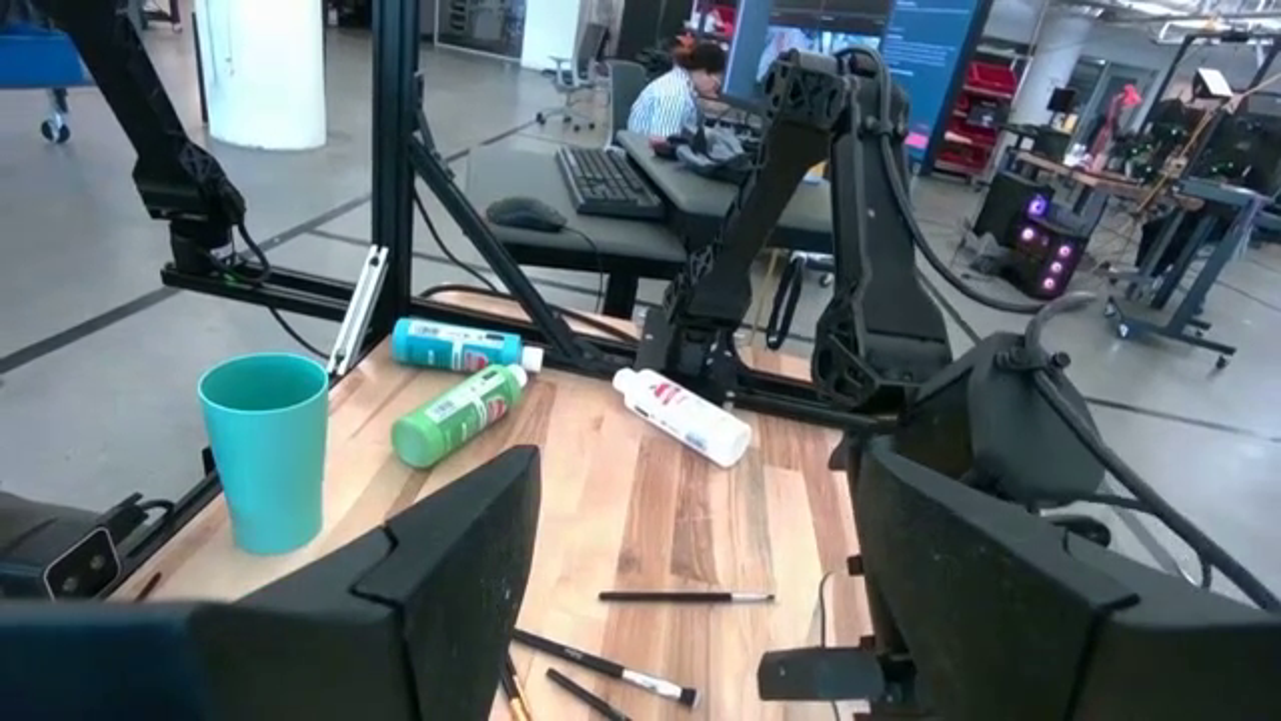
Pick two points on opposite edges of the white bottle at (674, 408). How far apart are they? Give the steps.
Real size ≈ 16.5 cm
Edges: (617, 374), (744, 451)
Apparent size = √((744 - 617)² + (451 - 374)²) = 149 px
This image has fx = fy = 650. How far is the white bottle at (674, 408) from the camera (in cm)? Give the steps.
Depth = focal length × real size / apparent size = 650 × 16.5 / 149 = 72.0 cm
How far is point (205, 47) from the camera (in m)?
3.665
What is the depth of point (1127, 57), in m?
4.487
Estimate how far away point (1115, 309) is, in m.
4.282
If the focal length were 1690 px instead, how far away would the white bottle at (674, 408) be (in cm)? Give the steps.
Depth = focal length × real size / apparent size = 1690 × 16.5 / 149 = 187.1 cm
